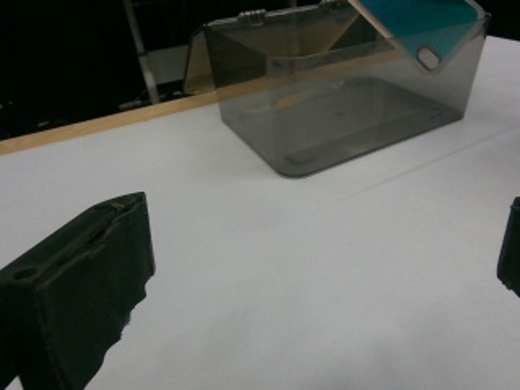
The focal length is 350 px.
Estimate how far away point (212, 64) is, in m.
0.354
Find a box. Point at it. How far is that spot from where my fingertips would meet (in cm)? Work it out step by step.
Where the fingertips would meet: pixel (322, 218), depth ≈ 11.4 cm
Box: pixel (338, 122), depth ≈ 28.6 cm
Ahead = object depth - fingertip depth = 28.6 - 11.4 = 17.2 cm
Right of the fingertips ≈ 2.8 cm
Down from the fingertips ≈ -6.6 cm
Total distance = √(ahead² + right² + down²) = √(17.2² + 2.8² + (-6.6)²) = 18.6 cm
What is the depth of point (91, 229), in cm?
6.8
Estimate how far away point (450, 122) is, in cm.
36.2
